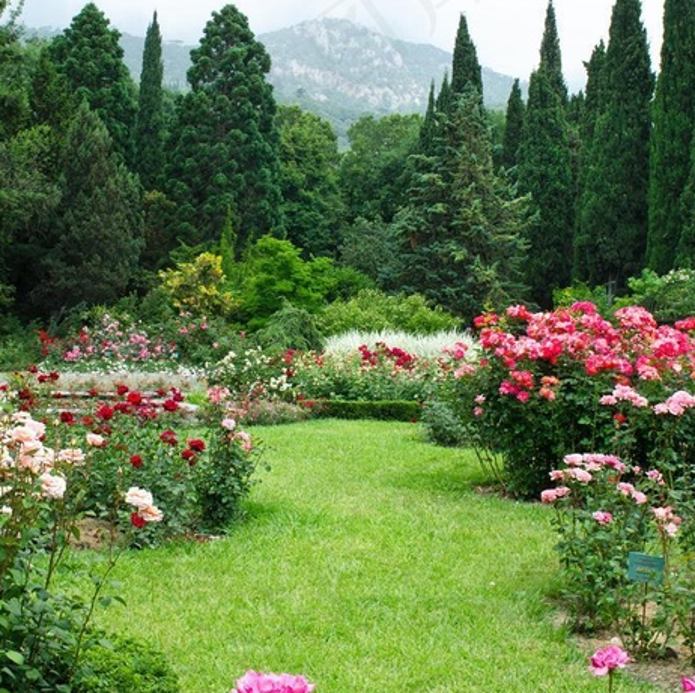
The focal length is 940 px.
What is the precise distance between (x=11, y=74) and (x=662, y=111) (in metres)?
14.9

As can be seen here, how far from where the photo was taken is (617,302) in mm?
19622

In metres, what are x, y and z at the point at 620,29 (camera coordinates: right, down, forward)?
(7.03, -8.17, 25.29)

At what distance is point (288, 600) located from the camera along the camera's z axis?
14.2ft

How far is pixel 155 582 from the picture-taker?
4.58 metres

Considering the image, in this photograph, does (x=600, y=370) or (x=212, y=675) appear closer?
(x=212, y=675)

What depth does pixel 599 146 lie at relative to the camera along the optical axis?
25.0 m

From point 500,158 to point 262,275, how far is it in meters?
13.3

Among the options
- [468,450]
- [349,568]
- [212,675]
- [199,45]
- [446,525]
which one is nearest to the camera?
[212,675]

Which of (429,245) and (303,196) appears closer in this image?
(429,245)

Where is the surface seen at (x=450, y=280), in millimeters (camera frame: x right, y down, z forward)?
(2663, -1701, 24781)

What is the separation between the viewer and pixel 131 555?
16.6 feet

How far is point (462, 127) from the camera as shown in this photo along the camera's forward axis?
25.4 m

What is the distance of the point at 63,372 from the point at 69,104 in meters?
11.9

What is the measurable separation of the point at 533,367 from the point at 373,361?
24.7ft

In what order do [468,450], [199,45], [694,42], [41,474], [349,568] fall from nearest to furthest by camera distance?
[41,474]
[349,568]
[468,450]
[694,42]
[199,45]

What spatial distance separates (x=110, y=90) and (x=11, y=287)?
8808 mm

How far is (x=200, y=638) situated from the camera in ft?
12.4

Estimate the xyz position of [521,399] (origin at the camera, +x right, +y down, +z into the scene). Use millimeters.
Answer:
(1116, 343, 6105)

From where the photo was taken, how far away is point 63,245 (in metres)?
20.0

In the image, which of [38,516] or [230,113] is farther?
[230,113]

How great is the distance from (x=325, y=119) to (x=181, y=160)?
13443mm

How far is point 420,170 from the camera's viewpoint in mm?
27910
